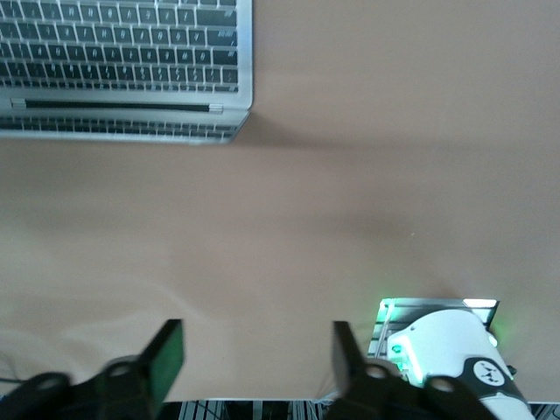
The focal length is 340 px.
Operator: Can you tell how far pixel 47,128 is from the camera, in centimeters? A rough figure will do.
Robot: 34
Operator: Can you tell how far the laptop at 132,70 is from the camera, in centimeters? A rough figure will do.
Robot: 36
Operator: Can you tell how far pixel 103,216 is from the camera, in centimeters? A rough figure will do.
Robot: 45
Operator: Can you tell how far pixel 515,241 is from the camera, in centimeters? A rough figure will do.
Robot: 49
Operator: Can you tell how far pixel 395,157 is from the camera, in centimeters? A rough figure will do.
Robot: 43
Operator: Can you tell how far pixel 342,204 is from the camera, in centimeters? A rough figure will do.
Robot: 46
